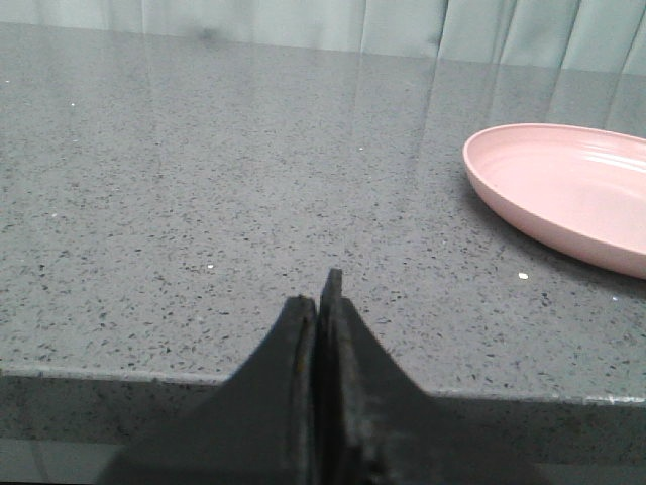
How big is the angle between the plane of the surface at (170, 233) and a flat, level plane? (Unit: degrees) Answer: 0
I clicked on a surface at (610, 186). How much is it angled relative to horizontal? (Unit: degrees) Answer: 4
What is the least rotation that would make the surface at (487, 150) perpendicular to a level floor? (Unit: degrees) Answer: 43
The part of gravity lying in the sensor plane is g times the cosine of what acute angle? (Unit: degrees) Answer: 32
